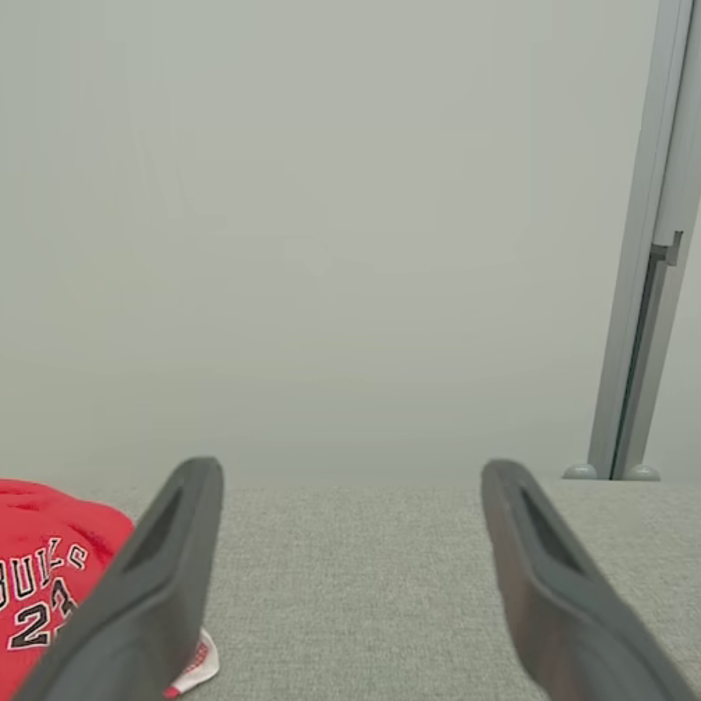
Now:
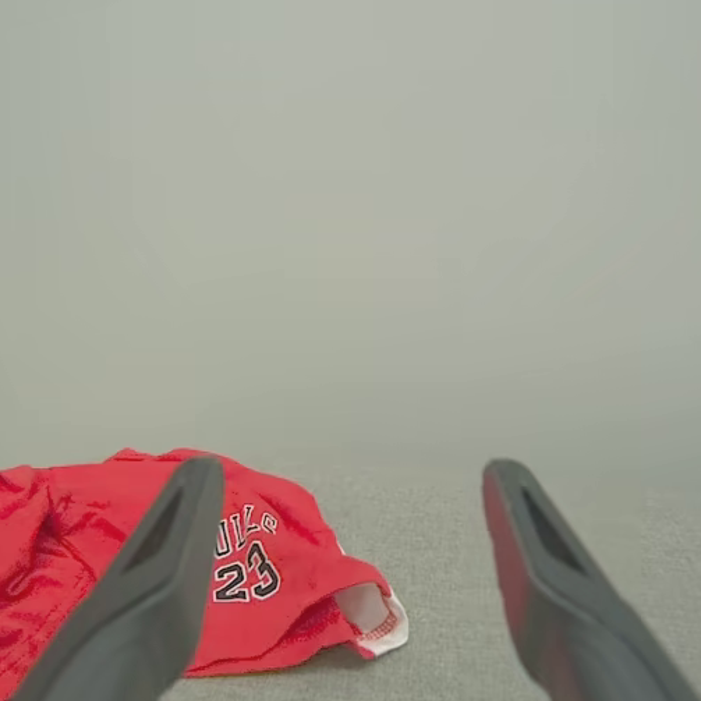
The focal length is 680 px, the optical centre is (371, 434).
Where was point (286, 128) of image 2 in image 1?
[113, 128]
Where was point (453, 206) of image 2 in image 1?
[295, 206]
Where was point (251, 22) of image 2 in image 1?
[65, 17]
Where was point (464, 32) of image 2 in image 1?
[291, 28]
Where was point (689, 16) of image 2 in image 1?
[509, 12]
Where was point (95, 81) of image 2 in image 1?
out of view
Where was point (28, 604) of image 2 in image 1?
out of view
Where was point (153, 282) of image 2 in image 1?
out of view
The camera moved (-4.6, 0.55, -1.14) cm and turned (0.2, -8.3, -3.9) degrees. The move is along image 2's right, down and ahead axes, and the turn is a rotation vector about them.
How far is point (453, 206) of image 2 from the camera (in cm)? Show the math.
In image 1: (295, 206)
Lens distortion: small
Corrected for the turn = (295, 206) rotated by (-0.2, 8.3, 3.9) degrees = (409, 208)
Disparity in x = 409 - 453 = -44 px
Pixels from centre = 409 - 371 = 38 px
Depth = (focal length · move right - pixels from centre · move ahead) / disparity = (680 · (-4.6) - 38 · (-1.14)) / (-44) = (-3128 - (-43.32)) / (-44) = -3084.68 / (-44) = 70.1 cm
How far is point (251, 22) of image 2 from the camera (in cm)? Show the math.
In image 1: (65, 17)
Lens distortion: too large to triangulate
Depth by eye ≈ 65.7 cm
